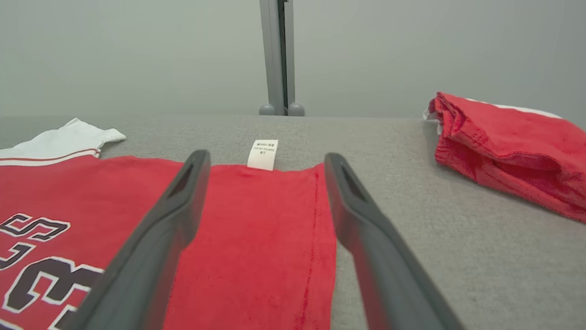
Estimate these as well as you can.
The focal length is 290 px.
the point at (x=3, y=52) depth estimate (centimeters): 71.8
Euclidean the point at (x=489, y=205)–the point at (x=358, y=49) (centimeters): 45.2
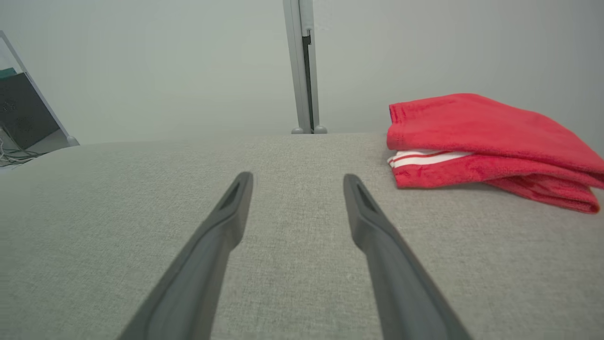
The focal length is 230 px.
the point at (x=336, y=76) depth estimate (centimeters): 61.7
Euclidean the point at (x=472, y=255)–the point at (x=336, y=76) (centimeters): 54.0
